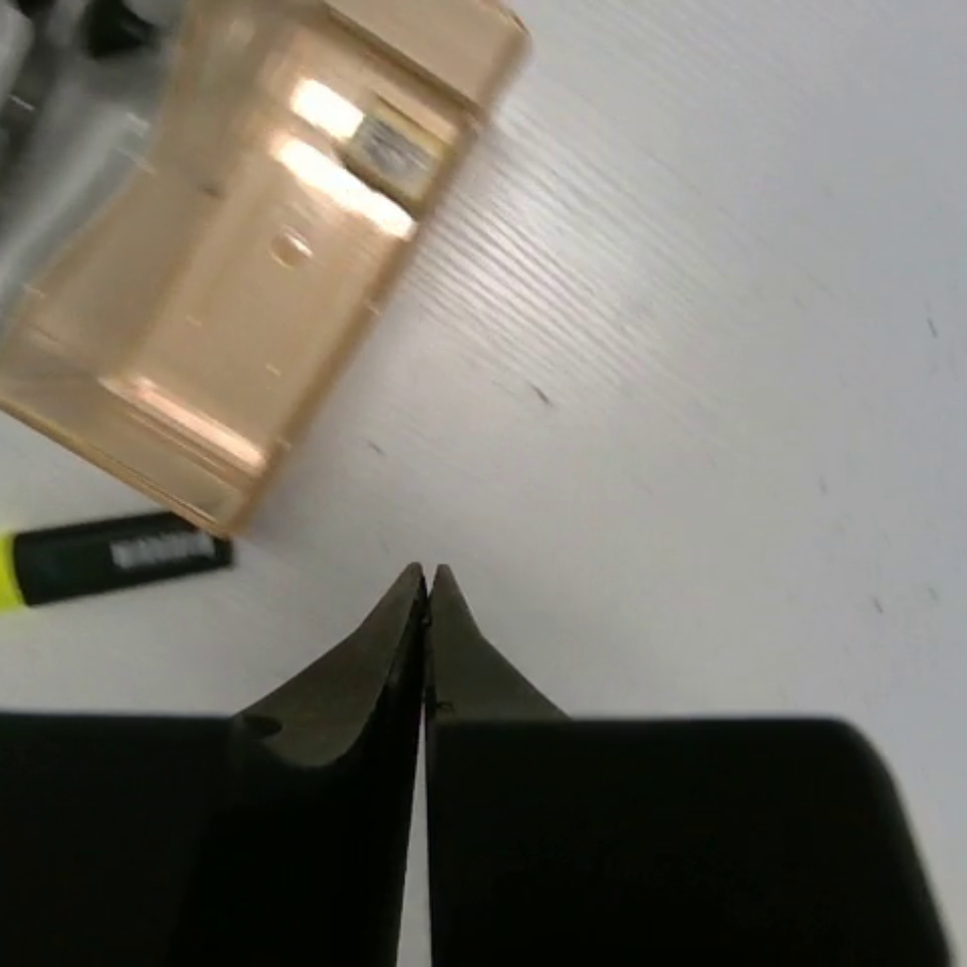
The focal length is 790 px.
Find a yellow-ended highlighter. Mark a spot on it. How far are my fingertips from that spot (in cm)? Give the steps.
Where the fingertips would meet: at (426, 583), depth: about 14.9 cm
Yellow-ended highlighter: at (31, 569), depth: about 26.9 cm
Ahead = object depth - fingertip depth = 26.9 - 14.9 = 12.0 cm
Right of the fingertips: about -14.1 cm
Down from the fingertips: about 0.9 cm
Straight-line distance = sqrt(ahead^2 + right^2 + down^2) = sqrt(12.0^2 + (-14.1)^2 + 0.9^2) = 18.5 cm
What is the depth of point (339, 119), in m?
0.266
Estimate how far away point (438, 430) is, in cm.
28.3
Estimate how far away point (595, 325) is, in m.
0.279
